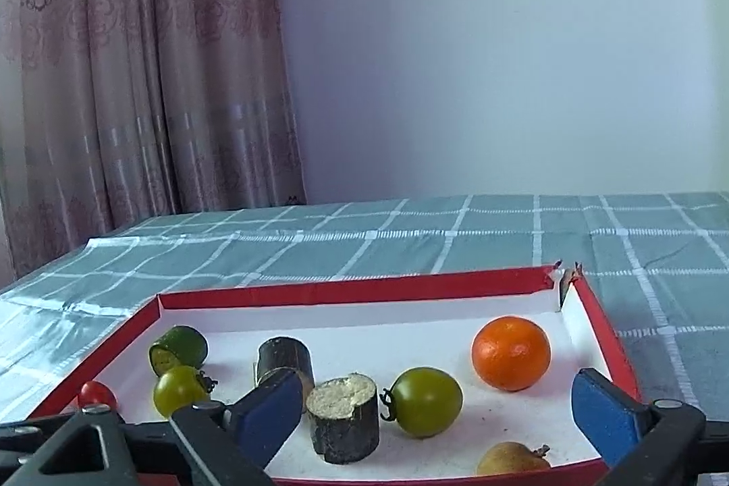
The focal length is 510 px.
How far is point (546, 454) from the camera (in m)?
0.222
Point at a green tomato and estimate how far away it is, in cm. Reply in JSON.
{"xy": [422, 397], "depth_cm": 23.2}
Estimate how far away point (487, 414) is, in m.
0.255
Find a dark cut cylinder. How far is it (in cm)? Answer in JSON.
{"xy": [343, 416], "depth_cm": 21.7}
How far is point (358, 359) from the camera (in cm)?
31.4
